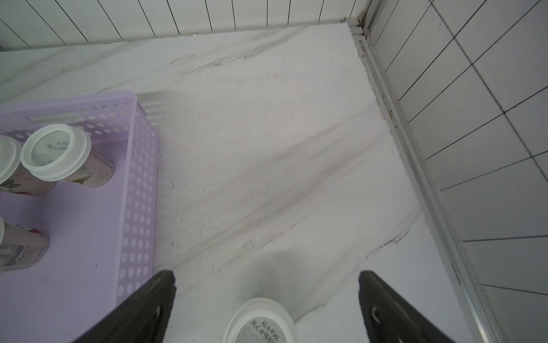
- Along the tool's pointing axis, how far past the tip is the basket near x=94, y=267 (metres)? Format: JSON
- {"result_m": 0.11}
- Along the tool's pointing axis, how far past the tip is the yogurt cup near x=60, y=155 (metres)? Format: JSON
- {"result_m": 0.16}
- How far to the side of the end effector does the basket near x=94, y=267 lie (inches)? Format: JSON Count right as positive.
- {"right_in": -9}
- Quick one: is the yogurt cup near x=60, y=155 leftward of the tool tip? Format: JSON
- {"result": true}
